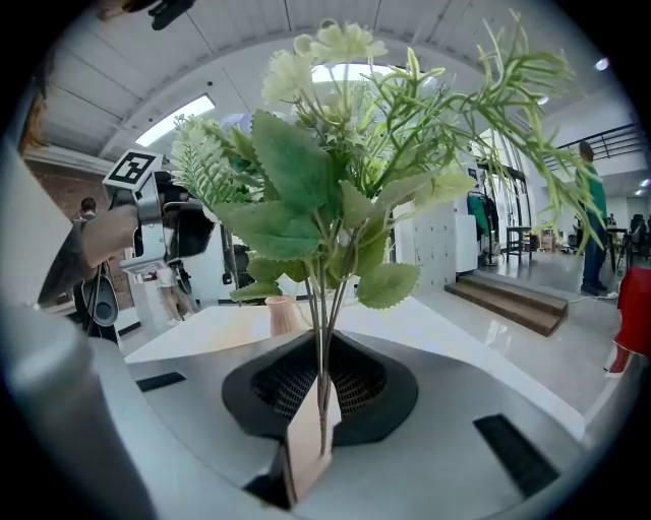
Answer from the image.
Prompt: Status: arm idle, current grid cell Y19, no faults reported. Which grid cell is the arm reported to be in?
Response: Cell Y19

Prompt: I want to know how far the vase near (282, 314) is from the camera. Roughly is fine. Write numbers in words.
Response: Twenty-four centimetres

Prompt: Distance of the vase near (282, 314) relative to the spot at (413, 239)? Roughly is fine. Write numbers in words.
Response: Two hundred forty-nine centimetres

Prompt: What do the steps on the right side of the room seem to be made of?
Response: They seem to be made of wood, or something finished to look like it.

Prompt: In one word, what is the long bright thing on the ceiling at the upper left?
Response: Light

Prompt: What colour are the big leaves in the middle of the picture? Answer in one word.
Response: Green

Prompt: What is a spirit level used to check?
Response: Whether a surface is level

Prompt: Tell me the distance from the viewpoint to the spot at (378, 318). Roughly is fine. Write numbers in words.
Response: Thirty-nine centimetres

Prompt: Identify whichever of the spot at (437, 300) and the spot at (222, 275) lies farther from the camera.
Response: The spot at (222, 275)

